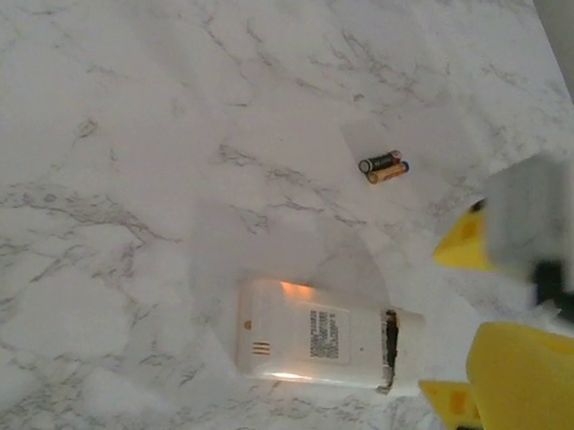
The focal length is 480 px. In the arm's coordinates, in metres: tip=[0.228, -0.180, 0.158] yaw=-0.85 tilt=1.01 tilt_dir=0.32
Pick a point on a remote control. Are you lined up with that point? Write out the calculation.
Remote control: pixel (325, 337)
Where the gripper would land if lowered straight down: (56, 361)
Error right in the picture ≈ 0.143 m
Error up in the picture ≈ 0.018 m
Picture right, in the arm's axes = (cos(yaw), sin(yaw)) = (cos(-0.85), sin(-0.85)) = (0.660, -0.751)
Picture up, in the arm's axes = (-sin(yaw), cos(yaw)) = (0.751, 0.660)
Move = error right × picture right + error up × picture up = 0.143 × (0.660, -0.751) + 0.018 × (0.751, 0.660) = (0.108, -0.096) m
Target = tip + move = (0.228, -0.180) + (0.108, -0.096) = (0.336, -0.276) m
Length of the move = √(0.108² + (-0.096)²) = 0.144 m
Lined up (within 0.02 m)? 0.144 ≥ 0.02, so no
